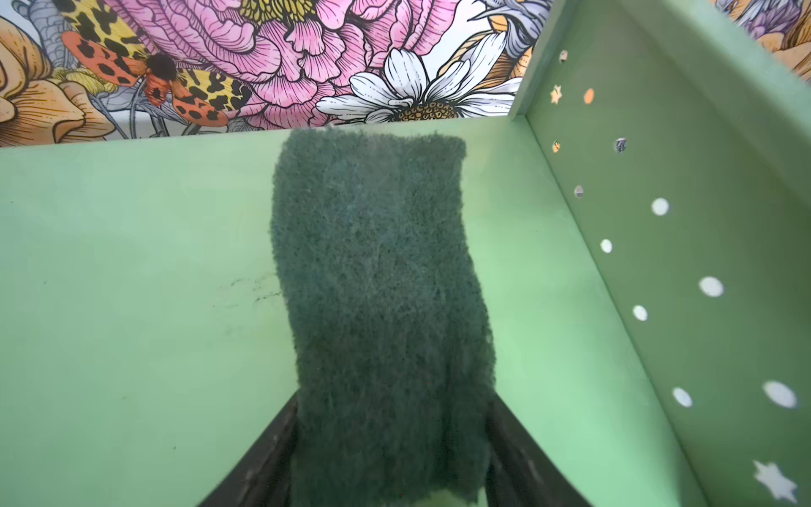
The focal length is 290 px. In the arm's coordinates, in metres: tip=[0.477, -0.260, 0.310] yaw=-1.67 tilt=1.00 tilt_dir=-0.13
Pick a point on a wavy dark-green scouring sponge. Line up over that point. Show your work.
Wavy dark-green scouring sponge: pixel (376, 286)
Spot straight below the gripper: (391, 411)
Offset right in the image: about -0.005 m
Offset up in the image: about 0.031 m
Image right, in the arm's axes = (cos(yaw), sin(yaw)) = (cos(-1.67), sin(-1.67)) = (-0.099, -0.995)
Image up, in the arm's axes = (-sin(yaw), cos(yaw)) = (0.995, -0.099)
Move = offset right * image right + offset up * image up = -0.005 * (-0.099, -0.995) + 0.031 * (0.995, -0.099) = (0.031, 0.002) m
New position = tip + move = (0.477, -0.260) + (0.031, 0.002) = (0.508, -0.258) m
Distance to move = sqrt(0.031^2 + 0.002^2) = 0.031 m
Lined up to begin with (within 0.02 m)? 0.031 >= 0.02, so no
